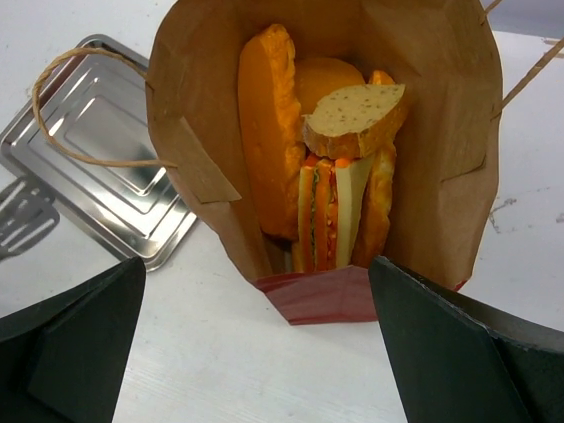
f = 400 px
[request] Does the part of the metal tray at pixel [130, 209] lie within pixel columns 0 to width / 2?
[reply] yes
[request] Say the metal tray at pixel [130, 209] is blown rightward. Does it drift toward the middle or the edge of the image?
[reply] the middle
